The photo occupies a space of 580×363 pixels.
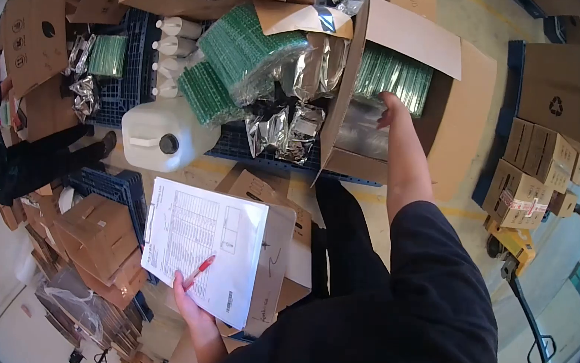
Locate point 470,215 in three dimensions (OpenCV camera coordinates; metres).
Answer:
(1.240, 0.256, 1.208)

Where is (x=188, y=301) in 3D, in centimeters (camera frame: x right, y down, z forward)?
(-18.6, 22.6, 35.5)

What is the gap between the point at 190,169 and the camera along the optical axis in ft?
4.308

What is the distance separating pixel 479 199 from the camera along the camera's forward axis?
1.173 meters

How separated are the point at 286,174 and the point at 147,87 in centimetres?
97.8

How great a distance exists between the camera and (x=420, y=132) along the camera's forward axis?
66.2 cm

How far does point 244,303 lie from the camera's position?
1.067 ft

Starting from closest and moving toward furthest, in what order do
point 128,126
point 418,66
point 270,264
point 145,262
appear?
point 270,264
point 145,262
point 418,66
point 128,126

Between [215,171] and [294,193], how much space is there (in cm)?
48.5

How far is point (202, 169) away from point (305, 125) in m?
0.730

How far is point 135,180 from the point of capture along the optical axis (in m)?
1.318

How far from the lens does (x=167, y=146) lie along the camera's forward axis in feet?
2.096

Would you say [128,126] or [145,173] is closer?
[128,126]

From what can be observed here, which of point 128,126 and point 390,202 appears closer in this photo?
point 390,202

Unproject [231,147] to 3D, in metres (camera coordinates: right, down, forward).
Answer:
(-0.280, -0.160, 1.066)

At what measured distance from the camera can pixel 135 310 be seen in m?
1.902

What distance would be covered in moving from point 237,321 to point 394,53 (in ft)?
2.508

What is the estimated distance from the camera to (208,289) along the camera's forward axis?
35.6 centimetres

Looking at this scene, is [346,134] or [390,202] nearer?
[390,202]

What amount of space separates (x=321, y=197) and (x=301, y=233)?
354 millimetres

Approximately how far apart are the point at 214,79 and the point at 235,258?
0.607 metres

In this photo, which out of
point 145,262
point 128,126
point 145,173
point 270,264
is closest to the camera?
point 270,264

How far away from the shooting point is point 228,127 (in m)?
1.026
